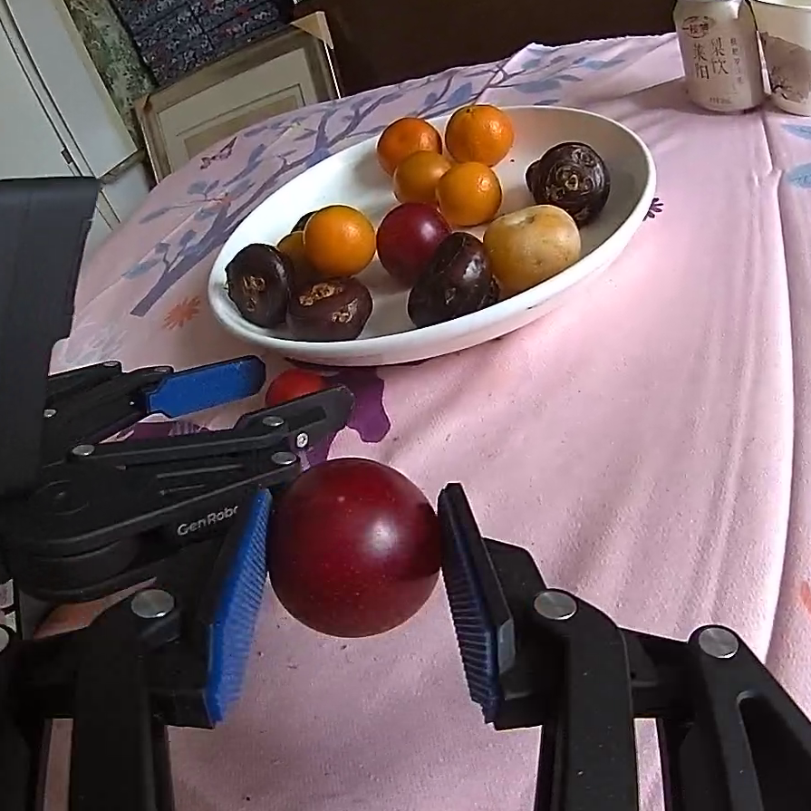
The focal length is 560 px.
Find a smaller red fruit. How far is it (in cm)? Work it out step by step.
Pixel: (410, 233)
Edges: (385, 269), (431, 205)
Apparent span = sqrt((431 - 385)^2 + (269 - 205)^2) = 79 px
True span ≈ 3.8 cm
Depth = focal length * true span / apparent span = 560 * 3.8 / 79 = 26.9 cm
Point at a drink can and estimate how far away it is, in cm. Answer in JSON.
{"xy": [722, 78], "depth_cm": 29.5}
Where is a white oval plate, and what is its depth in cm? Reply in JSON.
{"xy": [350, 176], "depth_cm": 39.3}
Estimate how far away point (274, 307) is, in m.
0.272
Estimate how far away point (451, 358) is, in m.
0.241
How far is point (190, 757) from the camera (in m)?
0.140
